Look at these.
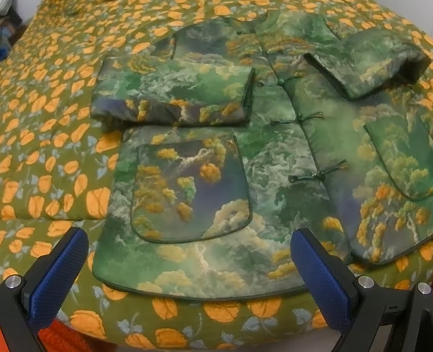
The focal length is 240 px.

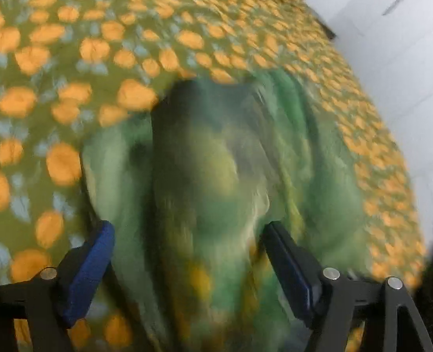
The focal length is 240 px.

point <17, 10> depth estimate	18.4 centimeters
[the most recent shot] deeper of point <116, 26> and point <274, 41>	point <274, 41>
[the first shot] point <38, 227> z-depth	28.6 centimeters
